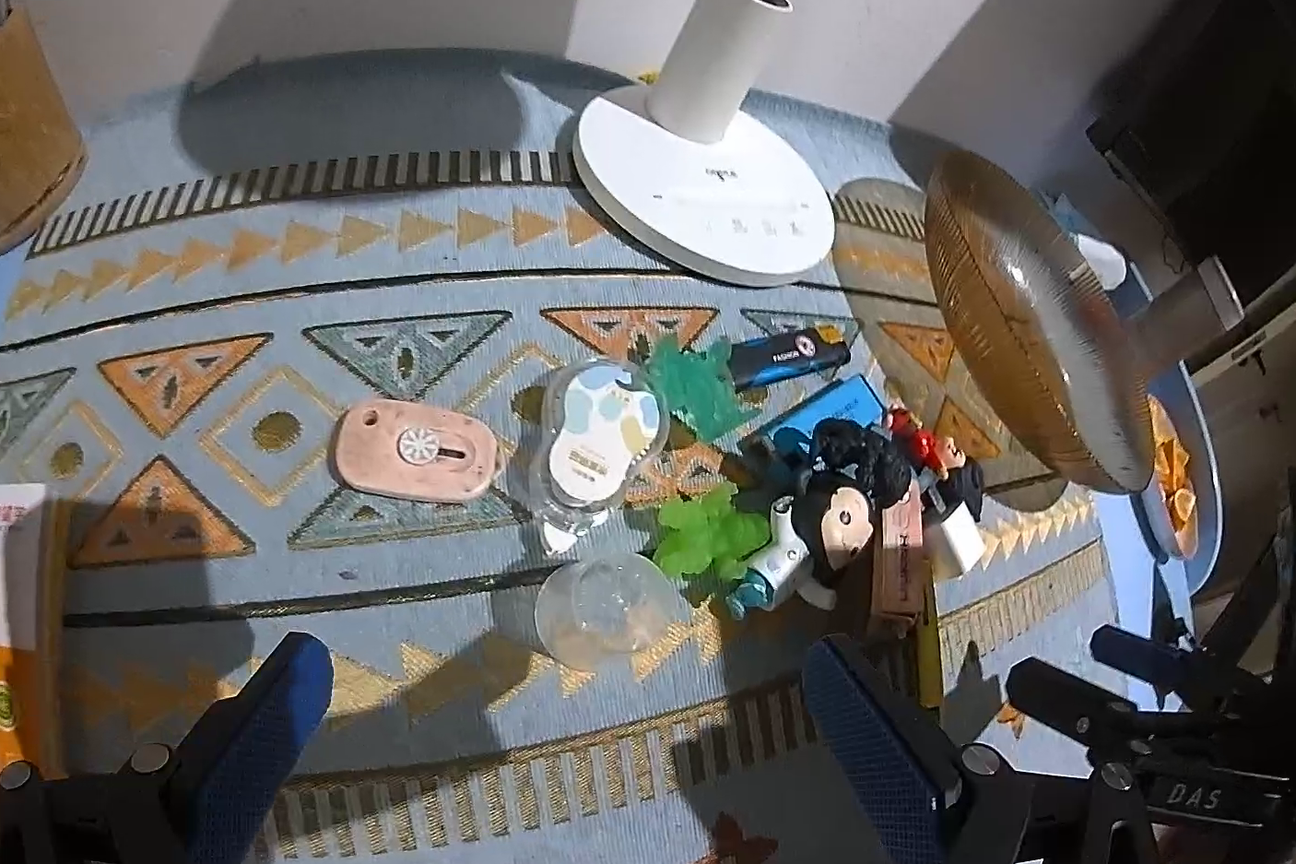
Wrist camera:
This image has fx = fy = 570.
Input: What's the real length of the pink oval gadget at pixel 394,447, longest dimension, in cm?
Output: 5.8 cm
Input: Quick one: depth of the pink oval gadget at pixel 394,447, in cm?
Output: 19.1 cm
